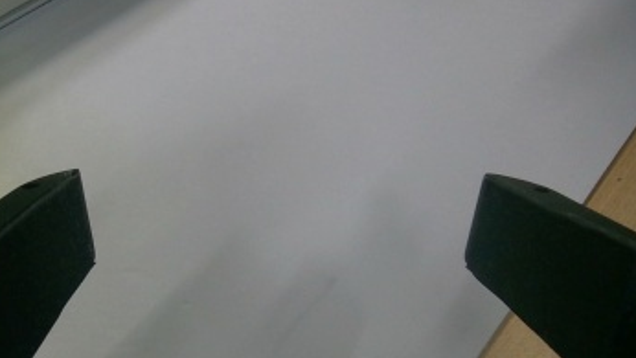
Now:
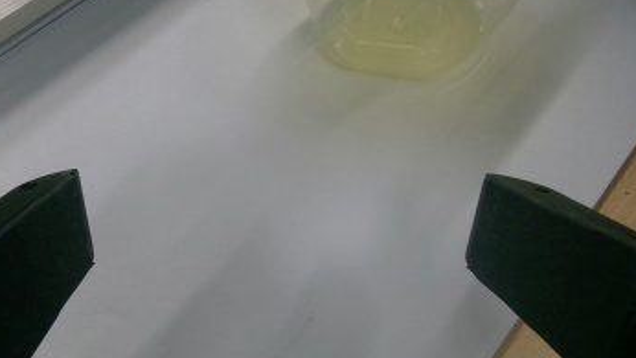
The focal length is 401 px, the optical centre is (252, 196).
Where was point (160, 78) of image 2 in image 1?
[179, 51]
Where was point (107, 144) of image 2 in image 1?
[126, 112]
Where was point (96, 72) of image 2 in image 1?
[113, 43]
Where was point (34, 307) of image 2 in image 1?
on the gripper
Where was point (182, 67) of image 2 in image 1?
[201, 42]
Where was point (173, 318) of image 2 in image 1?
[197, 279]
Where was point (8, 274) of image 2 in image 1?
on the gripper
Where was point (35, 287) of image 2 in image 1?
on the gripper
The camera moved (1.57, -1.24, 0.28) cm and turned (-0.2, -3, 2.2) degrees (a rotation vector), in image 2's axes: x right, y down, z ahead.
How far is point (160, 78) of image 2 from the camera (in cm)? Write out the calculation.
Match in image 1: (179, 51)
Lens distortion: small
With the camera's turn undone = (179, 51) rotated by (0.2, 3, -2.2) degrees = (195, 53)
Parallax in x = 195 - 160 = 35 px
Pixels from centre = 195 - 252 = -57 px
Depth = (focal length × move right - pixels from centre × move ahead) / parallax = (401 × 1.57 - (-57) × 0.28) / 35 = (629.57 - (-15.96)) / 35 = 645.53 / 35 = 18.4 cm
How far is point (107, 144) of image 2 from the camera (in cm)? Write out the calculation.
Match in image 1: (126, 112)
Lens distortion: small
With the camera's turn undone = (126, 112) rotated by (0.2, 3, -2.2) degrees = (146, 116)
Parallax in x = 146 - 107 = 39 px
Pixels from centre = 146 - 252 = -106 px
Depth = (focal length × move right - pixels from centre × move ahead) / parallax = (401 × 1.57 - (-106) × 0.28) / 39 = (629.57 - (-29.68)) / 39 = 659.25 / 39 = 16.9 cm
